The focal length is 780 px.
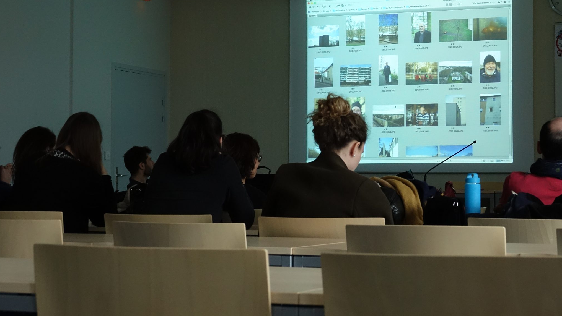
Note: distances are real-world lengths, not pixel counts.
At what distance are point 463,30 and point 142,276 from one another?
23.2 ft

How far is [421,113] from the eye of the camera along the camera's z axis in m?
7.92

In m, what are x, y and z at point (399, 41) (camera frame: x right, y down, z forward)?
(1.20, -1.18, 7.97)

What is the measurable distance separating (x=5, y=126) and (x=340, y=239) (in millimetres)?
4984

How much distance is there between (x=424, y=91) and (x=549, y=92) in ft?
3.87

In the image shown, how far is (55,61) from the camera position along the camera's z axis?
7.26 metres

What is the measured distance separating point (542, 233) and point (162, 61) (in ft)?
22.5

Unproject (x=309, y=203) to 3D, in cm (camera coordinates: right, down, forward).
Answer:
(10, 16, 281)

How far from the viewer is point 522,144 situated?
7624 mm

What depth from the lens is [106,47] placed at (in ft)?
25.9

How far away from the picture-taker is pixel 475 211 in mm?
3246

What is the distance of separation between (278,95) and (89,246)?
7448mm

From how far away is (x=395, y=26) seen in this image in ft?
26.2

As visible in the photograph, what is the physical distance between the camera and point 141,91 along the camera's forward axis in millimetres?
8500

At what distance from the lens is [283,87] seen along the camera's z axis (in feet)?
27.9

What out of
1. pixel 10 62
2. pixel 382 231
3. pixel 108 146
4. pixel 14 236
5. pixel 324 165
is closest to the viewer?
pixel 382 231

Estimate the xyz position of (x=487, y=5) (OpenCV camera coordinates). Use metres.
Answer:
(2.02, -1.49, 7.68)

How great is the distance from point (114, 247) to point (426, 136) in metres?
6.98

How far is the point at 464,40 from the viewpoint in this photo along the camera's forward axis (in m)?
7.76

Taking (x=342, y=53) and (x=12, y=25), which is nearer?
(x=12, y=25)

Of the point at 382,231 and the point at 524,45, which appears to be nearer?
the point at 382,231

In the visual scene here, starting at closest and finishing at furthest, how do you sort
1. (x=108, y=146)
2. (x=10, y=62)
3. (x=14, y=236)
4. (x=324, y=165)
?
(x=14, y=236) → (x=324, y=165) → (x=10, y=62) → (x=108, y=146)

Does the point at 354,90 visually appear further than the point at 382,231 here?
Yes
